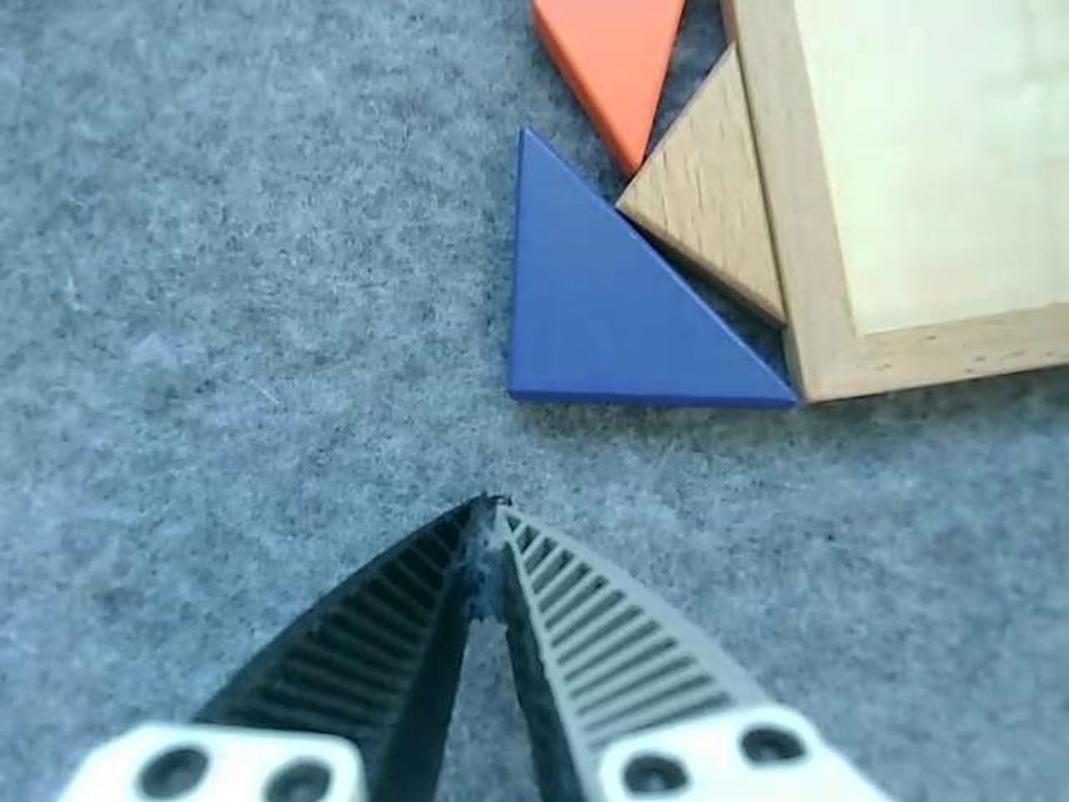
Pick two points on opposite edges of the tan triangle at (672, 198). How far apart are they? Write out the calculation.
Physical size ≈ 2.2 cm
Edge pixels: (621, 208), (760, 183)
Apparent size = sqrt((760 - 621)^2 + (208 - 183)^2) = 141 px
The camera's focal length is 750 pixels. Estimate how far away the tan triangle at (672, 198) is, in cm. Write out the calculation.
Depth = focal length * physical size / apparent size = 750 * 2.2 / 141 = 11.7 cm
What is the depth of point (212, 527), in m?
0.135
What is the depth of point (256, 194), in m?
0.136
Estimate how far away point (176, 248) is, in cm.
13.7
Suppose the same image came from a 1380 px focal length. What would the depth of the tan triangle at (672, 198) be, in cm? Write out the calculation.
Depth = focal length * physical size / apparent size = 1380 * 2.2 / 141 = 21.5 cm
